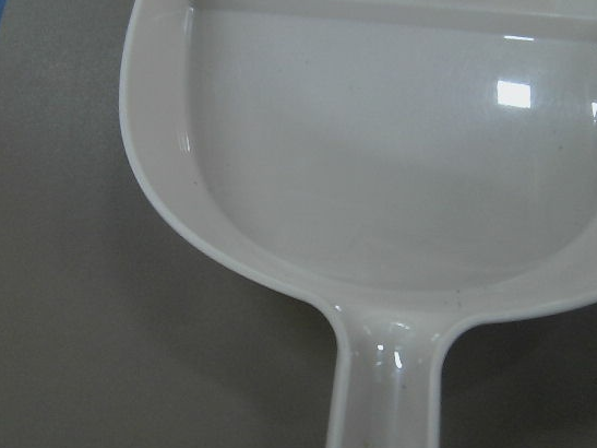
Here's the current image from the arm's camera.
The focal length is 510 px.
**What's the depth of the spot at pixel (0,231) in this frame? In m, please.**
The depth is 0.237 m.

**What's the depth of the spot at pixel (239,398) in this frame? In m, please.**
The depth is 0.213 m.

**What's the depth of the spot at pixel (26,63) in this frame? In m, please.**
The depth is 0.254 m.

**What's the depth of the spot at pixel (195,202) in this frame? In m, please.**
The depth is 0.215 m.

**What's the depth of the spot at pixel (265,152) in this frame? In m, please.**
The depth is 0.234 m.

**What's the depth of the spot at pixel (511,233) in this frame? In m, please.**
The depth is 0.217 m.

